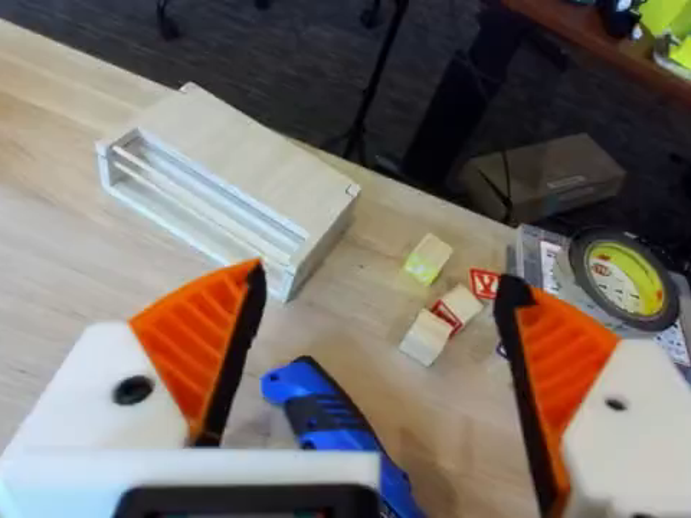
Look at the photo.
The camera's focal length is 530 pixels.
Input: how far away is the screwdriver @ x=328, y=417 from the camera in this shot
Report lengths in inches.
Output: roughly 14.0 inches
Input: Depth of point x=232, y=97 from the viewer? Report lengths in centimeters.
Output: roughly 184.0 centimeters
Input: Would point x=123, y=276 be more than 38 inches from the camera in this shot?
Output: no
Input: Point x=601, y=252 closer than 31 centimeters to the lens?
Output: no
